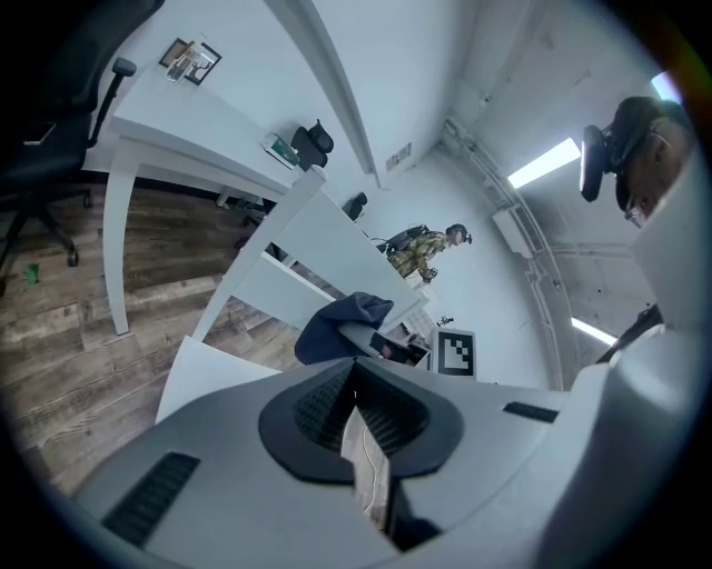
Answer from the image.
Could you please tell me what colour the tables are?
The tables are white.

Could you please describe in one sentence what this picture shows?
A wide-angle view from a gripper shows a white-walled room with white tables, office chairs, a wood-look floor, a dark blue cloth, and people wearing devices on their heads.

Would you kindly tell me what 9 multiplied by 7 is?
It is 63.

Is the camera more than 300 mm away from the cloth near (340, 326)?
No.

